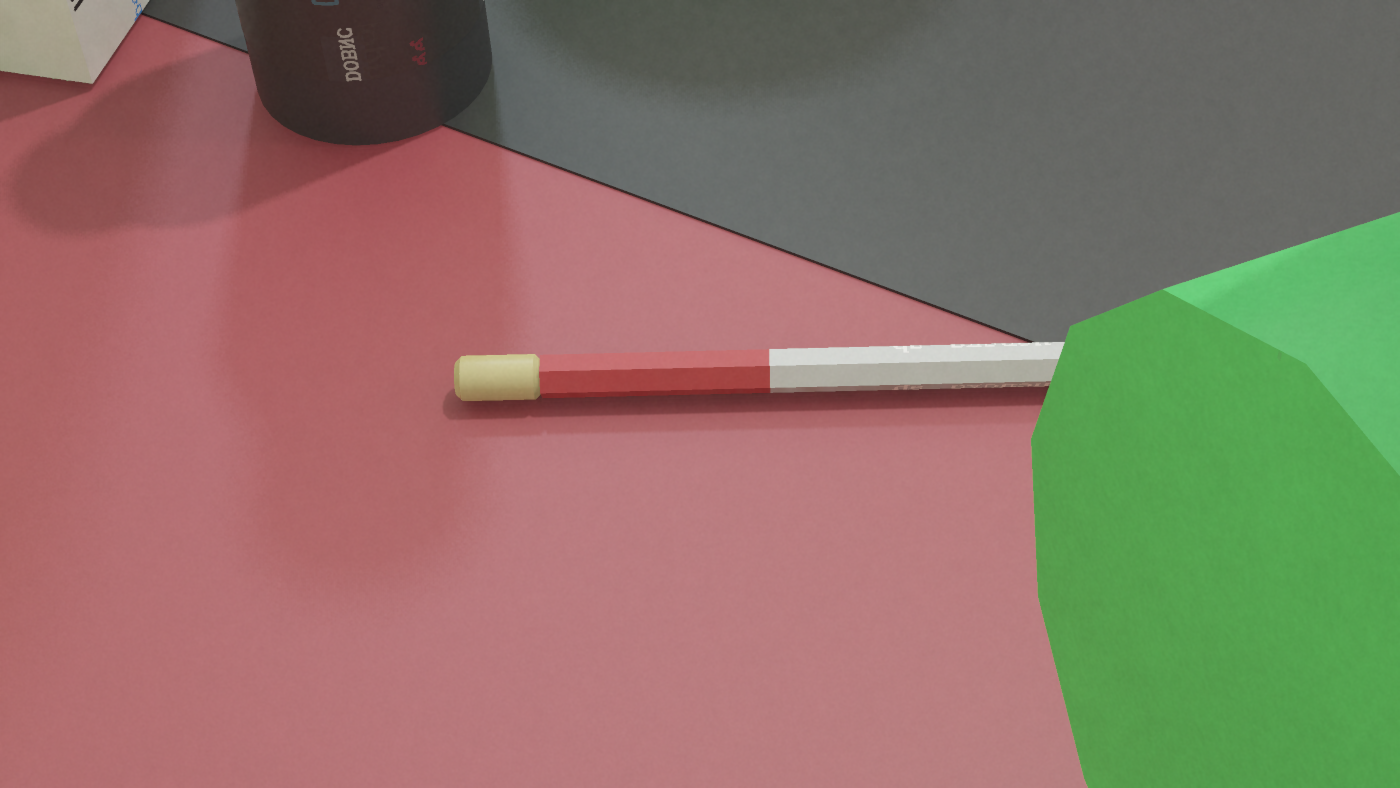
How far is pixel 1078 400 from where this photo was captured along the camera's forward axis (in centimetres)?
17.8

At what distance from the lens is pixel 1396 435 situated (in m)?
0.136

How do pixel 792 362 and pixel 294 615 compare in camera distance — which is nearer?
pixel 294 615

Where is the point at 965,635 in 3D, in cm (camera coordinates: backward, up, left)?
(-31.7, -3.5, -3.9)

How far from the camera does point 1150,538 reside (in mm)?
172

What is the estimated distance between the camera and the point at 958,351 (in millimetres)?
345

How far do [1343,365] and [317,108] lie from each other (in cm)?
27.8

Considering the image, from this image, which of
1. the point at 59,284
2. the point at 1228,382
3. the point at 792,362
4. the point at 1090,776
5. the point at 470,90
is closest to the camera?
the point at 1228,382

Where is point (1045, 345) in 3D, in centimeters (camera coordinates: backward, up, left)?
(-34.5, 0.8, -5.5)

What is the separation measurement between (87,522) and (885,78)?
16.5 cm

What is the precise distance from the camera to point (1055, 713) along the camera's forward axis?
0.307 metres

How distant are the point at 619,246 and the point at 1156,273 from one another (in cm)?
9.2

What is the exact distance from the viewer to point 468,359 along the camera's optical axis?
1.139 ft

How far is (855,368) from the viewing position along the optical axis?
0.344 meters

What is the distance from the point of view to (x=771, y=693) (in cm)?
31.1

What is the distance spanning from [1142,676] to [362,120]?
0.792 feet

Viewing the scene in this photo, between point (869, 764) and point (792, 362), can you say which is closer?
point (869, 764)

